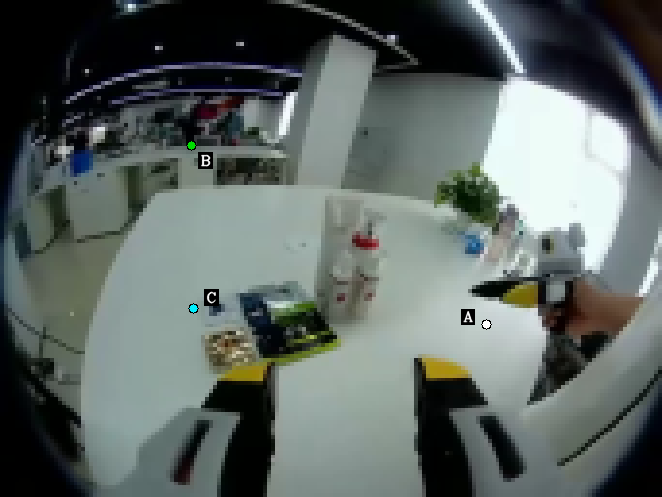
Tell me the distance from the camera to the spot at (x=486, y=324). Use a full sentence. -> Along the camera's viewing axis, the spot at (x=486, y=324) is 42 cm out.
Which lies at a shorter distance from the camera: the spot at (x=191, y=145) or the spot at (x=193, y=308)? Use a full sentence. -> Of the spot at (x=191, y=145) and the spot at (x=193, y=308), nearest the camera position is the spot at (x=193, y=308).
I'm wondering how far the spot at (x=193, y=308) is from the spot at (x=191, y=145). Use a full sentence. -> The segment joining the spot at (x=191, y=145) and the spot at (x=193, y=308) has a length of 371 cm.
